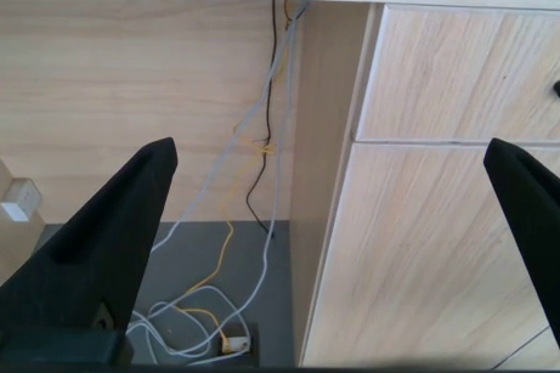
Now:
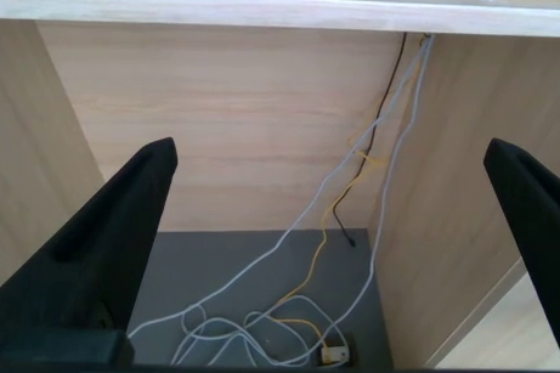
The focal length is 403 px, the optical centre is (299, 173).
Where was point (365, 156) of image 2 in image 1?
[264, 145]
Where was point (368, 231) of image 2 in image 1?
[289, 223]
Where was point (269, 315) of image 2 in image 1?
[174, 305]
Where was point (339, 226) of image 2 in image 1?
[254, 218]
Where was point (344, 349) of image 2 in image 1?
[246, 339]
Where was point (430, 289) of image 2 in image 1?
[302, 279]
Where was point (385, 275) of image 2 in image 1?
[293, 267]
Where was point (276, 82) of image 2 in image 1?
[154, 69]
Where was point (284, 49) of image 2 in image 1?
[154, 35]
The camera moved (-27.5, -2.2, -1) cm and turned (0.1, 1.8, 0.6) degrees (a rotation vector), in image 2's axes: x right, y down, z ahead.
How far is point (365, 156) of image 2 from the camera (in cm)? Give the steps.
Match in image 1: (264, 145)
Lens distortion: small
Corrected for the turn = (264, 145) rotated by (-0.1, -1.8, -0.6) degrees = (251, 146)
Parallax in x = 251 − 365 = -114 px
Pixels from centre = 251 − 299 = -48 px
Depth = (focal length × move right − pixels from centre × move ahead) / parallax = (403 × (-27.5) − (-48) × (-1)) / (-114) = (-11082.5 − 48) / (-114) = -11130.5 / (-114) = 97.6 cm
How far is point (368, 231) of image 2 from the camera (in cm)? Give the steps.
Match in image 1: (289, 223)
Lens distortion: small
Corrected for the turn = (289, 223) rotated by (-0.1, -1.8, -0.6) degrees = (277, 224)
Parallax in x = 277 − 368 = -91 px
Pixels from centre = 277 − 299 = -22 px
Depth = (focal length × move right − pixels from centre × move ahead) / parallax = (403 × (-27.5) − (-22) × (-1)) / (-91) = (-11082.5 − 22) / (-91) = -11104.5 / (-91) = 122.0 cm
